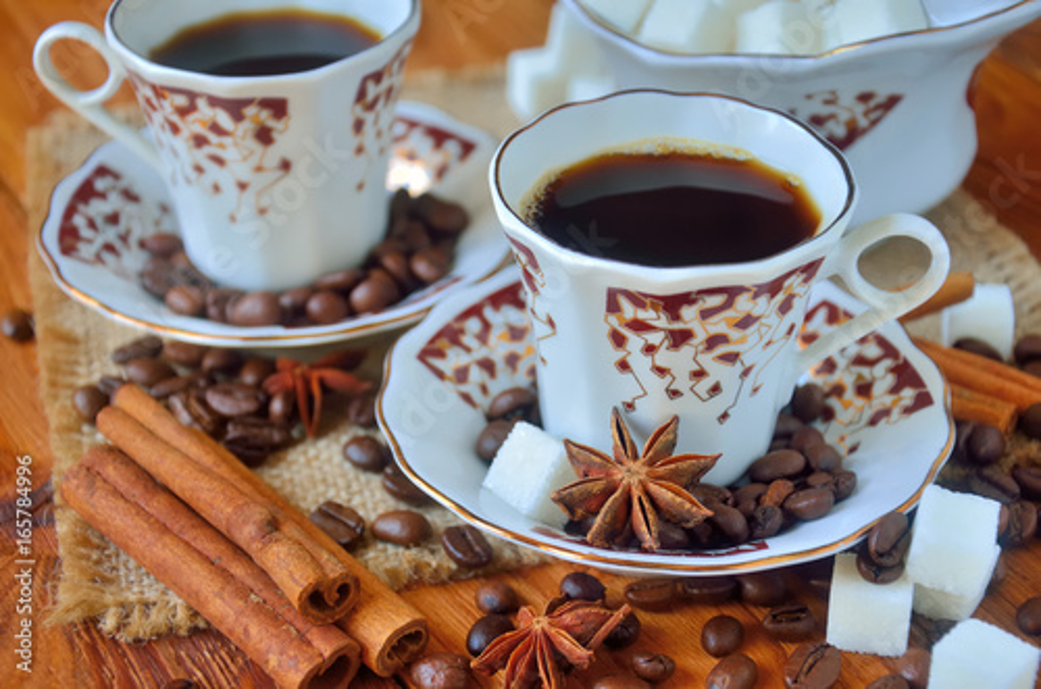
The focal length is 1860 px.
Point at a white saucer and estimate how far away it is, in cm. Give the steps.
Pixel: (502, 356)
Opposite edges: (377, 406), (948, 452)
Size in the image = √((948 - 377)² + (452 - 406)²) = 573 px
Physical size ≈ 11.6 cm
Distance from the camera = focal length · physical size / size in the image = 1860 · 11.6 / 573 = 37.7 cm
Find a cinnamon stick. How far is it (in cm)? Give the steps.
Pixel: (375, 598)
Opposite edges: (125, 386), (421, 652)
Size in the image = √((421 - 125)² + (652 - 386)²) = 398 px
Physical size ≈ 7.4 cm
Distance from the camera = focal length · physical size / size in the image = 1860 · 7.4 / 398 = 34.6 cm
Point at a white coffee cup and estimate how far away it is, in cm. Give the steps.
Pixel: (690, 298)
Opposite edges: (523, 277), (935, 290)
Size in the image = √((935 - 523)² + (290 - 277)²) = 412 px
Physical size ≈ 7.8 cm
Distance from the camera = focal length · physical size / size in the image = 1860 · 7.8 / 412 = 35.2 cm
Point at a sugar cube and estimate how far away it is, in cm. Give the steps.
Pixel: (952, 540)
Opposite edges: (942, 590), (962, 494)
Size in the image = √((962 - 942)² + (590 - 494)²) = 98 px
Physical size ≈ 1.8 cm
Distance from the camera = focal length · physical size / size in the image = 1860 · 1.8 / 98 = 34.2 cm
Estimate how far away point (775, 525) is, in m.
0.347
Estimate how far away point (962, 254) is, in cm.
45.2
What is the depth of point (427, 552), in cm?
36.8
